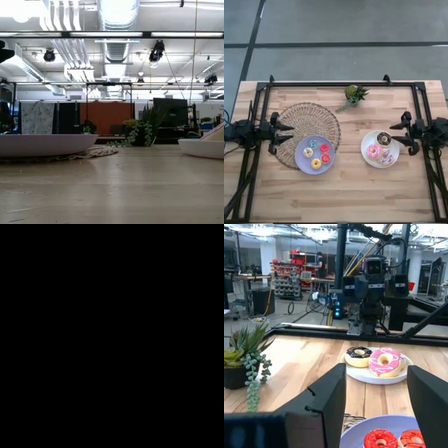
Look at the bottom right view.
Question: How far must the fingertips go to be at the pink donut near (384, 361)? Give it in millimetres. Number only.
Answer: 436

